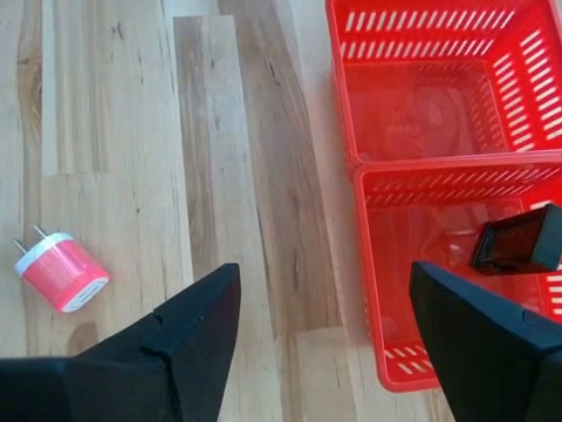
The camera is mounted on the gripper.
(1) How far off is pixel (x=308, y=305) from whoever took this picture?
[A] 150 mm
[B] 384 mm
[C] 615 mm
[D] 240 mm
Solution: [D] 240 mm
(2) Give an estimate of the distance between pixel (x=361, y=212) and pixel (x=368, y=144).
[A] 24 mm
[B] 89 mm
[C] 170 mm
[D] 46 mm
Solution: [B] 89 mm
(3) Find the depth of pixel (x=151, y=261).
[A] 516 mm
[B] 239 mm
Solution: [B] 239 mm
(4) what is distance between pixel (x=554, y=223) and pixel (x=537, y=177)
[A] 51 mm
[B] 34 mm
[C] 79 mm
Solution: [A] 51 mm
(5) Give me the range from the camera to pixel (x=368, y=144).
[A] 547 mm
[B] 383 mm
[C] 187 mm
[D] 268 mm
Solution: [D] 268 mm
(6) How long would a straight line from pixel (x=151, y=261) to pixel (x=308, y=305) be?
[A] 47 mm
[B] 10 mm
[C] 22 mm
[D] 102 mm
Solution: [D] 102 mm
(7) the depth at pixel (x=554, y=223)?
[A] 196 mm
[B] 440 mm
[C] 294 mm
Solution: [A] 196 mm
